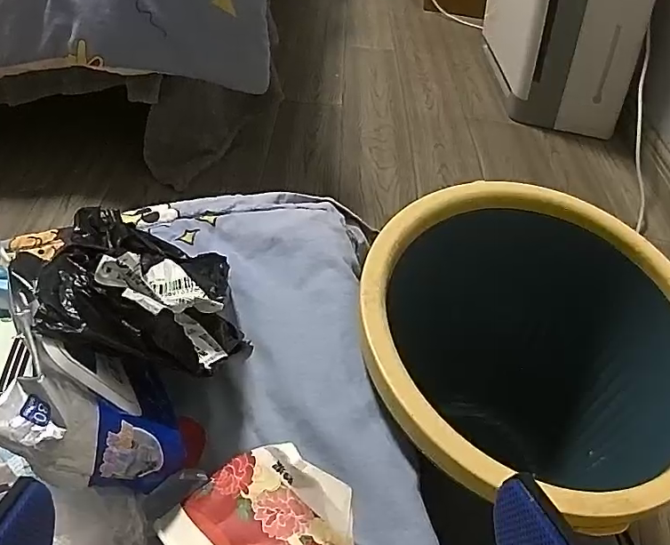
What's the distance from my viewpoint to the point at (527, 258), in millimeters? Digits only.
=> 428
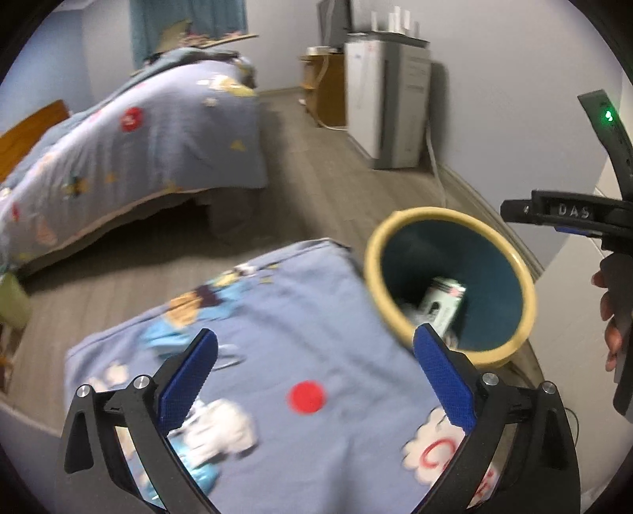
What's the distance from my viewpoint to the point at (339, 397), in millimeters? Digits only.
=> 218
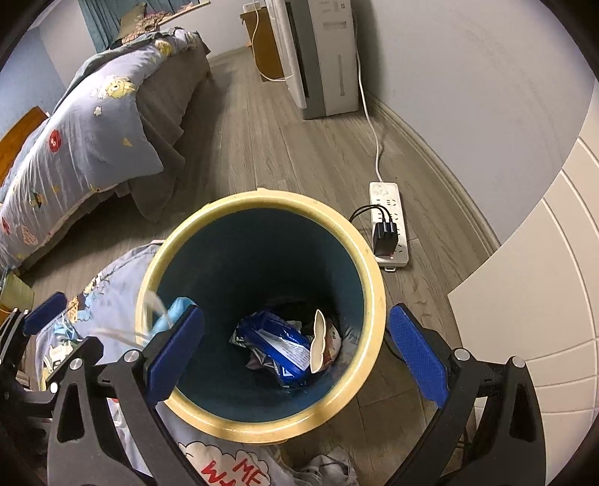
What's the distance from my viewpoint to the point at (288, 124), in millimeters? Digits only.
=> 807
